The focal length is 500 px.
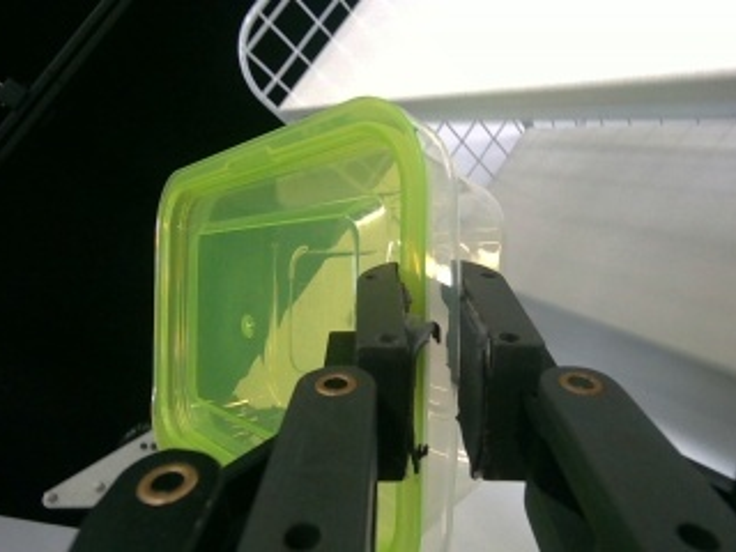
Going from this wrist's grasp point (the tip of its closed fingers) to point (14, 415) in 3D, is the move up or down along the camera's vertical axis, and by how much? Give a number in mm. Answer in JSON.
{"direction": "down", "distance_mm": 298}

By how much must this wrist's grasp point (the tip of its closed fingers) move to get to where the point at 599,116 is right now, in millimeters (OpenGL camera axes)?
(52, 51, -25)

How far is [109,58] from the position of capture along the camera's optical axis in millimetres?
1009

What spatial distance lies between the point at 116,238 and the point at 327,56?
3.054ft

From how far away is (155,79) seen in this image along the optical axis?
105.5 cm

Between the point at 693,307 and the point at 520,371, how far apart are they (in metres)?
0.24

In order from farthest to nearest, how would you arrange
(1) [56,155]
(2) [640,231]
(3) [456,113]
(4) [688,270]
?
(1) [56,155] → (2) [640,231] → (4) [688,270] → (3) [456,113]

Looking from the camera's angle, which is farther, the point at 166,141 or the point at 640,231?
the point at 166,141

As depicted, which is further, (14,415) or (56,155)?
(14,415)

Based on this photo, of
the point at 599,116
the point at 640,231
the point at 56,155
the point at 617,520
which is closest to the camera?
the point at 617,520

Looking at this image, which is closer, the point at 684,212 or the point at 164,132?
the point at 684,212

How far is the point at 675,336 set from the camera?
10.41 inches

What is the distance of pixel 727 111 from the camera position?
10.7cm

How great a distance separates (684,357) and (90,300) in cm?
115.8

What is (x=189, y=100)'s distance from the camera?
109.5 cm

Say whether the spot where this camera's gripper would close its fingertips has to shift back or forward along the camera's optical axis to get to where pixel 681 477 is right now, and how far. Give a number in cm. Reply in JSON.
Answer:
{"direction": "back", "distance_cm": 6.1}

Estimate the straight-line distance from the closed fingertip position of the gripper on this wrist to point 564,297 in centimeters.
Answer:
24.7

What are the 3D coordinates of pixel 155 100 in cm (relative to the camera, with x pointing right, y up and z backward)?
(-44.9, 37.2, -106.5)

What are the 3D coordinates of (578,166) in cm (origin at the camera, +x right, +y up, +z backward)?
(16.3, 8.5, -38.2)

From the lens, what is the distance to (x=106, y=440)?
1.22 meters

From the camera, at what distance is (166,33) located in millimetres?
1040

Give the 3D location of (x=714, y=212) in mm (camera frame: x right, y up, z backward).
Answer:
(203, 37, -285)

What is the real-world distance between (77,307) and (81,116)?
405 mm

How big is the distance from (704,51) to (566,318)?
0.25 meters

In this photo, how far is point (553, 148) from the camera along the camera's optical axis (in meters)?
0.41

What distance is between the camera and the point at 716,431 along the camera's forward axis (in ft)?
0.79

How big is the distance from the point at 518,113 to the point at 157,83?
1.08 meters
